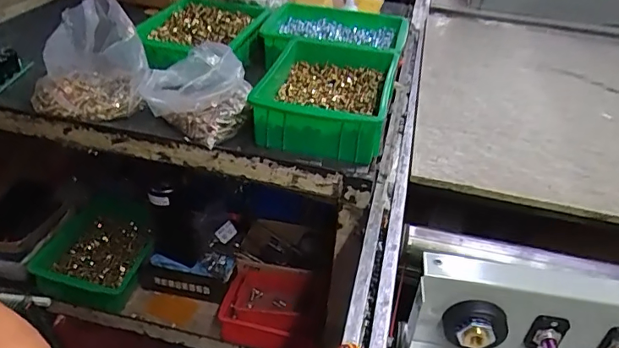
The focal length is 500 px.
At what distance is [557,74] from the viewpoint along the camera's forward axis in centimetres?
90.4

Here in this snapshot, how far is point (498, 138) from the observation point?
29.36 inches

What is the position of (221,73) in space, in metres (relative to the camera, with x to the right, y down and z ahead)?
(-0.120, -0.136, 0.675)

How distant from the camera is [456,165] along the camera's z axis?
0.668 metres

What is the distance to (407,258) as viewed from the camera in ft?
1.953

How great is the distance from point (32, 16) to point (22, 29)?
0.131 ft

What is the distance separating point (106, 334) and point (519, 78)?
105.6cm

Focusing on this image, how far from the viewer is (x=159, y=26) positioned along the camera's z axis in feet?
2.695

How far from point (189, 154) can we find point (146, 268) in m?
0.393

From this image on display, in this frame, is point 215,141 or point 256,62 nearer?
point 215,141

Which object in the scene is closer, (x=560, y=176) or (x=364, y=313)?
(x=364, y=313)

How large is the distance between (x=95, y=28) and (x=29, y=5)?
0.361 metres

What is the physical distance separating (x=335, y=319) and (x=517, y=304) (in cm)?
40.5

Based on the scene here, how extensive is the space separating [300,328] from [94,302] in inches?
14.76

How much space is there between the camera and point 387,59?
744 mm

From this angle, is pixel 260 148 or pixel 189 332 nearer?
pixel 260 148

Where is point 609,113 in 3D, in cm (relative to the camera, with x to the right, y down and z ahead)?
(49.2, -9.9, 81.5)

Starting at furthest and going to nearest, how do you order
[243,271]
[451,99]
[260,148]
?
[243,271] → [451,99] → [260,148]

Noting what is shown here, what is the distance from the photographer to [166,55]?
75.3cm

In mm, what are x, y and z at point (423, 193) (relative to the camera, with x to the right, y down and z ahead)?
(164, 28, 718)

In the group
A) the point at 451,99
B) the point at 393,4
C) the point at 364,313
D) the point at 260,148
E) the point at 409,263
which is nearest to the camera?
the point at 364,313

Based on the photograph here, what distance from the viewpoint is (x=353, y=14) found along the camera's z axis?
0.854 metres

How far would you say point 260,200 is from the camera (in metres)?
1.133
